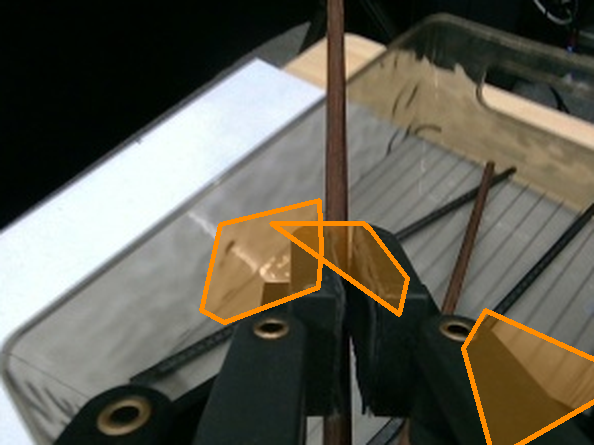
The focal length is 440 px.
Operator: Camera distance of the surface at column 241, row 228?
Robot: The surface at column 241, row 228 lies at roughly 21.8cm from the camera.
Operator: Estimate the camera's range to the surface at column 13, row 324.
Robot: In this image, the depth of the surface at column 13, row 324 is roughly 24.7cm.
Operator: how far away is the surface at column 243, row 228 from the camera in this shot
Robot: Measured from the camera, the surface at column 243, row 228 is 21.9cm away.
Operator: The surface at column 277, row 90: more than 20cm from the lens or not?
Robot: Yes
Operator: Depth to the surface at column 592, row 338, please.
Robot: The camera is separated from the surface at column 592, row 338 by 19.5cm.
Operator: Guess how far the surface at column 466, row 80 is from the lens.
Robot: The surface at column 466, row 80 has a depth from the camera of 25.3cm.
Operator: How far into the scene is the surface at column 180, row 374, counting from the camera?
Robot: From where the picture was taken, the surface at column 180, row 374 is about 21.4cm away.
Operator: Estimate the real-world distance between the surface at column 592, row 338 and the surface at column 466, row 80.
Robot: The real-world distance between the surface at column 592, row 338 and the surface at column 466, row 80 is approximately 14.9cm.
